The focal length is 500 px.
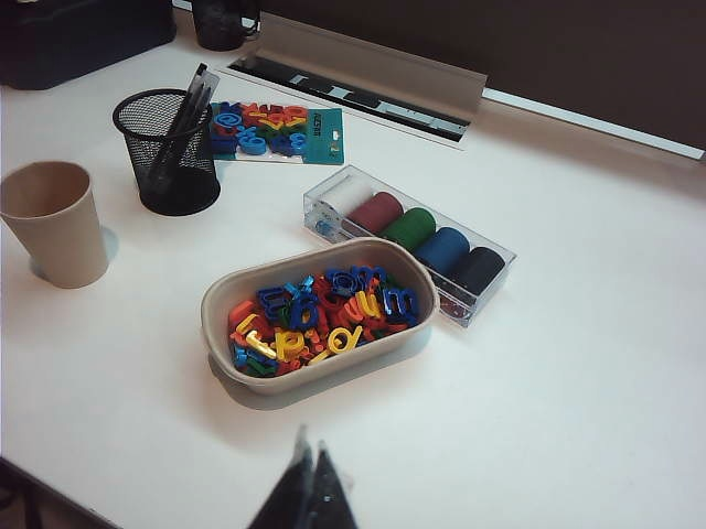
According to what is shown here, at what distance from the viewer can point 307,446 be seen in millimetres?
370

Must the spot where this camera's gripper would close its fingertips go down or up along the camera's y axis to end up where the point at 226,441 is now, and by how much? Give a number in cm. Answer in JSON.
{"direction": "down", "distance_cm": 9.3}

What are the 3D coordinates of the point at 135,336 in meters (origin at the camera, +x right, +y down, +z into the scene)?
(-0.188, 0.062, 0.423)

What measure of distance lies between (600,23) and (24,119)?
728 millimetres

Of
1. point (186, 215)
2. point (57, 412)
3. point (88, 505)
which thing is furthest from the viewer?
point (186, 215)

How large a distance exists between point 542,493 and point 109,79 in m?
0.731

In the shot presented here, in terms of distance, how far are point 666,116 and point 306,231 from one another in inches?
19.94

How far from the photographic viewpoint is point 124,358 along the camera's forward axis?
1.339 feet

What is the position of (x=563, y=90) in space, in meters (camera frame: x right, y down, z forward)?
(0.282, -0.239, 0.699)

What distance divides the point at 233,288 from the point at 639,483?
0.345 metres

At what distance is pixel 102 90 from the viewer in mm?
690

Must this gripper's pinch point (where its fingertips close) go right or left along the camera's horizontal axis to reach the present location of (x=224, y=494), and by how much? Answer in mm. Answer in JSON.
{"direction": "left", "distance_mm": 83}

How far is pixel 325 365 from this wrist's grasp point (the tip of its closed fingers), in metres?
0.274

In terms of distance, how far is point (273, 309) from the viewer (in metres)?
0.423

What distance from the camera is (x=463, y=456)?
37.4 centimetres

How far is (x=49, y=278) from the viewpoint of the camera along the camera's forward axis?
0.445m

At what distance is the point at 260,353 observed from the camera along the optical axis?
39.9 centimetres

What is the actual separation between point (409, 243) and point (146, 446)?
279 mm

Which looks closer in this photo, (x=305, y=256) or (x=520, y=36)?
(x=305, y=256)

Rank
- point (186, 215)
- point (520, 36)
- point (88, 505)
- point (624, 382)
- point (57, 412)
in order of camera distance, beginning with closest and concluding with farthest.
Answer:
1. point (88, 505)
2. point (57, 412)
3. point (624, 382)
4. point (186, 215)
5. point (520, 36)

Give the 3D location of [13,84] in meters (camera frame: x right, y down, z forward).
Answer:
(-0.459, -0.238, 0.666)

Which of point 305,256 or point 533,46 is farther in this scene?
point 533,46

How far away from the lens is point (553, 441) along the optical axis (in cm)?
38.8

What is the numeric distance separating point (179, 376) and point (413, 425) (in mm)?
189

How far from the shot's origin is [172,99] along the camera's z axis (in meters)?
0.518

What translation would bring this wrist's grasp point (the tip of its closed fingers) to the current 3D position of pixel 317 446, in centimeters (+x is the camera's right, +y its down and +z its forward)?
(-2.2, 9.9, 27.5)

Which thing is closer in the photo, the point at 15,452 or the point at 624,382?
the point at 15,452
